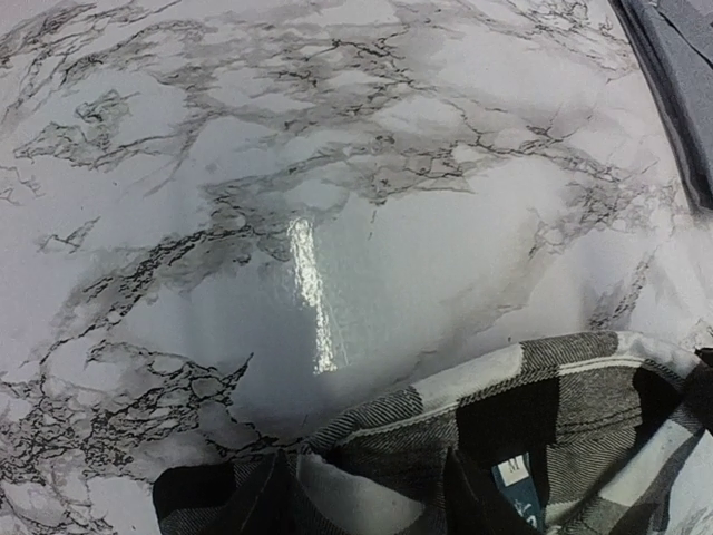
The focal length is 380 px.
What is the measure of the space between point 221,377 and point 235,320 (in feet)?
0.076

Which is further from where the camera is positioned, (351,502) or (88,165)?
(88,165)

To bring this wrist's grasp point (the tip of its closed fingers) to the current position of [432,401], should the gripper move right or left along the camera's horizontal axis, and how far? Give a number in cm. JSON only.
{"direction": "right", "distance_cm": 1.9}

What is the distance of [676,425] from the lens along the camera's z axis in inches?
4.10

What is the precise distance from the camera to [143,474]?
123 mm

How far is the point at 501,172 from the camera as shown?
17.0 cm

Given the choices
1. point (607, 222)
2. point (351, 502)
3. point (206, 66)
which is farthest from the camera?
point (607, 222)

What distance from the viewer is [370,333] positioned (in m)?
0.148

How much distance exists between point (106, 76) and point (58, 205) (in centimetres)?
7.0

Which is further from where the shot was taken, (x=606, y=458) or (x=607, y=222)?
(x=607, y=222)

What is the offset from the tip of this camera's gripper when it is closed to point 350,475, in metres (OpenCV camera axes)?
(-0.005, 0.004, 0.005)

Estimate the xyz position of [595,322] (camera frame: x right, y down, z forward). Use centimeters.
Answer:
(12.0, 2.5, 16.9)

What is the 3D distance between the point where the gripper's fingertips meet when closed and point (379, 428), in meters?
0.014

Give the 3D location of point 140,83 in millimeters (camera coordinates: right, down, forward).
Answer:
(-108, -93, 144)

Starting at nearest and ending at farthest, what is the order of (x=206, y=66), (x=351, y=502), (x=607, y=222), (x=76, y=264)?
1. (x=351, y=502)
2. (x=76, y=264)
3. (x=206, y=66)
4. (x=607, y=222)

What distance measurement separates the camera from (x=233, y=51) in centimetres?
15.4

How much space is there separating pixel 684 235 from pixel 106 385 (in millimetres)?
344

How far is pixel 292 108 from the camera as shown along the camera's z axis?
0.155m

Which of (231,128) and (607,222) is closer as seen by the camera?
(231,128)

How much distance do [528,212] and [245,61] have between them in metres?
0.155

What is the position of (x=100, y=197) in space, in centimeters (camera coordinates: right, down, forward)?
(-11.5, -3.4, 13.4)

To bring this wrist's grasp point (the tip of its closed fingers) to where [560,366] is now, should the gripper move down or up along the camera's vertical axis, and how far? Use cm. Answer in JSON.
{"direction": "up", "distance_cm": 2.2}

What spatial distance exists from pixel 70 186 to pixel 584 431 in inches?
9.35

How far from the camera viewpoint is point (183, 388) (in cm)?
13.2

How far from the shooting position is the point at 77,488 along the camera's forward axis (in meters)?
0.115

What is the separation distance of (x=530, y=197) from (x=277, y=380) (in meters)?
0.144

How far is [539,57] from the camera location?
0.619 ft
